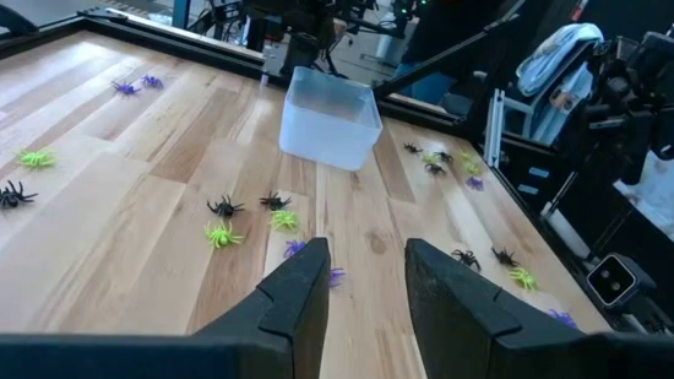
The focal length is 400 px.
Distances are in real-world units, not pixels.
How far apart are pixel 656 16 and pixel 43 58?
234.5cm

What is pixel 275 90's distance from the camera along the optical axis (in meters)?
0.70

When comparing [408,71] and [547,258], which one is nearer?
[547,258]

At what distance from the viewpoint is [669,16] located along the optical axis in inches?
69.58

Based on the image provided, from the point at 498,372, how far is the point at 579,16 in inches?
103.37

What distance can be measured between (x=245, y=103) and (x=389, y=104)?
29.2cm

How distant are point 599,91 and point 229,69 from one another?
0.66 meters

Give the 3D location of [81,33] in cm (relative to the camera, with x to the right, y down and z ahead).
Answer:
(-42.1, -25.6, 64.6)

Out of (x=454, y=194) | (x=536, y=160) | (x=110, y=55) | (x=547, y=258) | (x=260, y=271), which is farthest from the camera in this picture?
(x=536, y=160)

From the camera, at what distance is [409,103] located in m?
0.82

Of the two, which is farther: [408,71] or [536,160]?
[536,160]

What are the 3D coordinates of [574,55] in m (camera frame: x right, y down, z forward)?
(1.100, -0.620, 1.831)

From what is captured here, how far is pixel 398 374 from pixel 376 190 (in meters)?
0.26

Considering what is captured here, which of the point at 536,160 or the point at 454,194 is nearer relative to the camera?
the point at 454,194

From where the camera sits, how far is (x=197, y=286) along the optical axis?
0.966 feet

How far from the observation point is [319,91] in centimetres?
65.7

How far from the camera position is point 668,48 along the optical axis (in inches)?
24.03

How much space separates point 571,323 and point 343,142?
31.6cm

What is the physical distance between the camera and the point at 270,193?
427 millimetres

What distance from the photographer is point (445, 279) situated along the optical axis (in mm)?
80

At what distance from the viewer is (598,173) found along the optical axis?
0.79 metres

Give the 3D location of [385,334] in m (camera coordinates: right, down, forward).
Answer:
(0.038, 0.113, 0.310)

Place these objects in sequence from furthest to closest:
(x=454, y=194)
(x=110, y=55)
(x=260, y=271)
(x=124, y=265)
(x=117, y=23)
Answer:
(x=117, y=23) → (x=110, y=55) → (x=454, y=194) → (x=260, y=271) → (x=124, y=265)
